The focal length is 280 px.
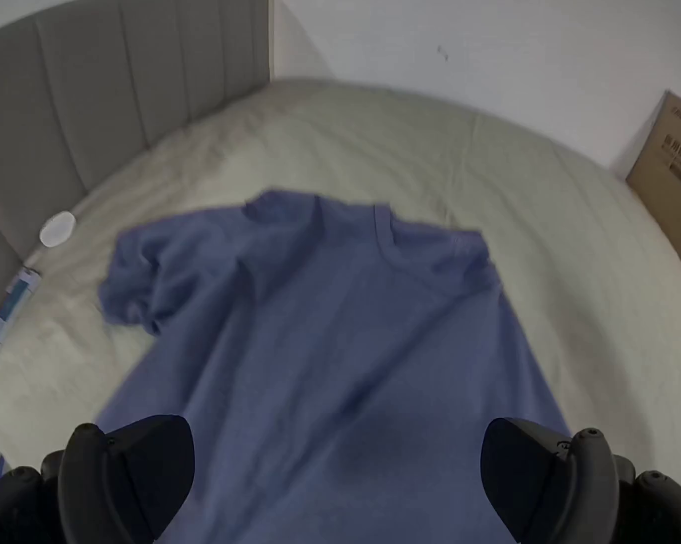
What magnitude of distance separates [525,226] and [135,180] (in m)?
0.593

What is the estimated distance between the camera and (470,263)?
0.839 feet

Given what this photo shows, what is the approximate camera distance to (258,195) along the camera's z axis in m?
0.303

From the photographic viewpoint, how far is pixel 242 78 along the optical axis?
679mm

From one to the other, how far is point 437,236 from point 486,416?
169 millimetres

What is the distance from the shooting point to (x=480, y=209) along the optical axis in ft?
1.170

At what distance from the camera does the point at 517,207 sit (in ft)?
1.238

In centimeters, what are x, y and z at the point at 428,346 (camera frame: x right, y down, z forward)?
(6.7, 5.6, 20.5)

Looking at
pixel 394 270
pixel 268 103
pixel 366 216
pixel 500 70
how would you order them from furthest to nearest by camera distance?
1. pixel 500 70
2. pixel 268 103
3. pixel 366 216
4. pixel 394 270

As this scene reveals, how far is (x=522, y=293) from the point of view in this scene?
0.863ft

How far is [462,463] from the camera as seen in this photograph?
144 mm

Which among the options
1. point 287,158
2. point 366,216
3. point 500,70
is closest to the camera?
point 366,216

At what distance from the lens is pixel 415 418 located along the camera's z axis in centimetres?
16.5

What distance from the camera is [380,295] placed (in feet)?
0.770

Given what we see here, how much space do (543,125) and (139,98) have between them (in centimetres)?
119.4

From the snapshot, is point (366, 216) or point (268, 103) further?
point (268, 103)

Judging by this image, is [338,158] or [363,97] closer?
[338,158]

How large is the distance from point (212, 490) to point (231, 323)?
0.120 meters

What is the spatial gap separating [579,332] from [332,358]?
0.896 ft

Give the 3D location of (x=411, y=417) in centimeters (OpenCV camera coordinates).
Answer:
(4.7, 9.5, 16.6)

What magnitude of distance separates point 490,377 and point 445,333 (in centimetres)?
5.1

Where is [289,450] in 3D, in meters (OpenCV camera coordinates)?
(-0.031, 0.110, 0.150)

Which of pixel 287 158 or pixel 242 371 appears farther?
pixel 287 158
